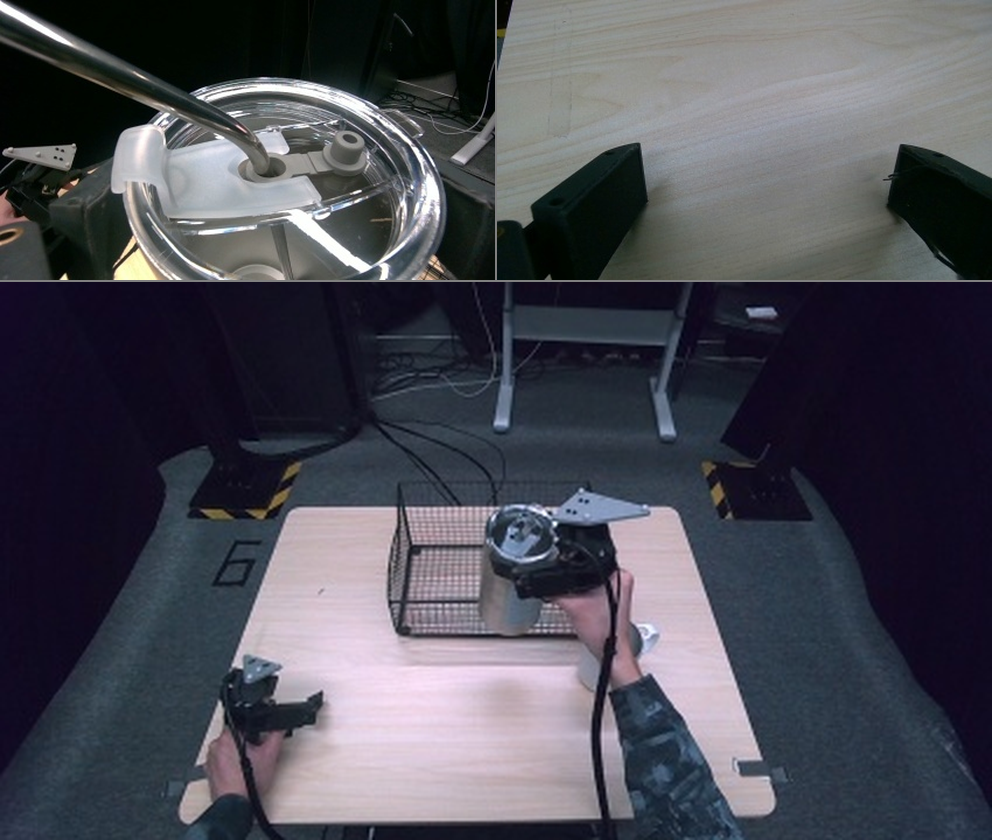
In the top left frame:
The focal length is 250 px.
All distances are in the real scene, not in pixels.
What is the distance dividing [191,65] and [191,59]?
31 millimetres

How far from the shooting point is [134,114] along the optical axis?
118.4 cm

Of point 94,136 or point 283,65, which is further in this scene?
point 283,65

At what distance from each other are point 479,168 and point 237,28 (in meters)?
1.527

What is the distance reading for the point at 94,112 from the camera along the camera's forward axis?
3.454 ft

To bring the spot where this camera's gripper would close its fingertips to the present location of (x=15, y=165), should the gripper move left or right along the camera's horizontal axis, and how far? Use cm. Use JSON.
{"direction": "left", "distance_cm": 32.2}

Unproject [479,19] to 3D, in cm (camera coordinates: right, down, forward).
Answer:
(131.8, -68.4, 143.6)

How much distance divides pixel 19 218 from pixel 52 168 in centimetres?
8.7

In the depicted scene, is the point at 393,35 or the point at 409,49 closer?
the point at 393,35

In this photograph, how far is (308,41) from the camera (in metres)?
1.590

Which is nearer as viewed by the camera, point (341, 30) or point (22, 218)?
point (22, 218)

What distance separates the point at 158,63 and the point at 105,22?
0.280 m

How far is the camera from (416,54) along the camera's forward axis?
1.768 metres

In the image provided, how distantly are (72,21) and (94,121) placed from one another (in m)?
0.386

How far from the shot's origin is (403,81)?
1968mm

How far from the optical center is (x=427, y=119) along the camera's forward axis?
170.8 centimetres

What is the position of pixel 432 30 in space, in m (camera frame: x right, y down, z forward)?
(1.201, -0.705, 1.630)

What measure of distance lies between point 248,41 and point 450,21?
1.226m

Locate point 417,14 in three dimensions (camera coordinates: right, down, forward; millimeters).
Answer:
(1083, -796, 1599)

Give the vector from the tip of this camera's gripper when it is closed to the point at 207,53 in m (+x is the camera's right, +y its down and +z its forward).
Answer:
(-0.230, -0.487, 1.293)

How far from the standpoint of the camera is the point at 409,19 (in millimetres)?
1523

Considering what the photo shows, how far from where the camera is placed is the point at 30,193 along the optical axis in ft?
1.121

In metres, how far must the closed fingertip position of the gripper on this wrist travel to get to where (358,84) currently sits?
1.597

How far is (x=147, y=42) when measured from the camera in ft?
3.754

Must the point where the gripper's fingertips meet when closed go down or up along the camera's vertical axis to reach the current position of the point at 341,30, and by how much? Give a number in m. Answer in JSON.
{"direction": "up", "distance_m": 0.617}

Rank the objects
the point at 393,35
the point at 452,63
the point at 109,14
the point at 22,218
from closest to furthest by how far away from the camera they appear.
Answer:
1. the point at 22,218
2. the point at 109,14
3. the point at 393,35
4. the point at 452,63

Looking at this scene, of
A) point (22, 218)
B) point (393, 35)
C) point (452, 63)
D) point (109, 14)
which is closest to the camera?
point (22, 218)
